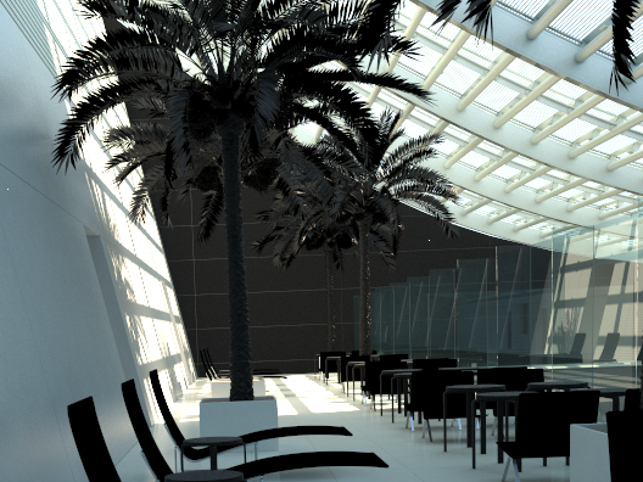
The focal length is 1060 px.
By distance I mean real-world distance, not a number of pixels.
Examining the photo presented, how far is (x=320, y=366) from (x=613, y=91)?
46.6 feet

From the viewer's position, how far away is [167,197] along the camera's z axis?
21100mm

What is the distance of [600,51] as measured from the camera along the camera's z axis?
20.8 m

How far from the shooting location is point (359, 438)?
47.6ft

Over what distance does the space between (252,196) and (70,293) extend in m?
26.5

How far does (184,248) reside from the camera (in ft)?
127

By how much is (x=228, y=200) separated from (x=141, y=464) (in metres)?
3.73

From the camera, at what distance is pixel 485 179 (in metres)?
32.8

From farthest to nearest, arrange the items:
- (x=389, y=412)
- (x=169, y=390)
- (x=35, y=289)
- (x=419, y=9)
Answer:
(x=169, y=390) → (x=419, y=9) → (x=389, y=412) → (x=35, y=289)

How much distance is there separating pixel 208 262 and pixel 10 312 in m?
29.9

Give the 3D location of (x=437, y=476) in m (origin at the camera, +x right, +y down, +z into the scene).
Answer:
(1.18, 2.32, 10.54)

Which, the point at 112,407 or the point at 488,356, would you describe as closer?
the point at 112,407

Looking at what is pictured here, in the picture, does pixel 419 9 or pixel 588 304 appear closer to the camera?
pixel 588 304

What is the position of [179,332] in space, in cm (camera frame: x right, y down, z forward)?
(-452, 287, 3405)

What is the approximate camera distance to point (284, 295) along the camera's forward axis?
127ft

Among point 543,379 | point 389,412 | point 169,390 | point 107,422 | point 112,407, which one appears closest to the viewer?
point 107,422

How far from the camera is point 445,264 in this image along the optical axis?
3921cm

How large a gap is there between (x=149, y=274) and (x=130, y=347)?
9579mm

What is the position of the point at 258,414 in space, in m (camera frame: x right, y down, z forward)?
(-0.77, 2.16, 13.33)

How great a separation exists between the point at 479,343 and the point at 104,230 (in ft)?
22.7

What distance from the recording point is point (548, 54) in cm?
2065

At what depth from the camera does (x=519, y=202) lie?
32.8 m

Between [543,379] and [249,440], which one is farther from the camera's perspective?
[543,379]
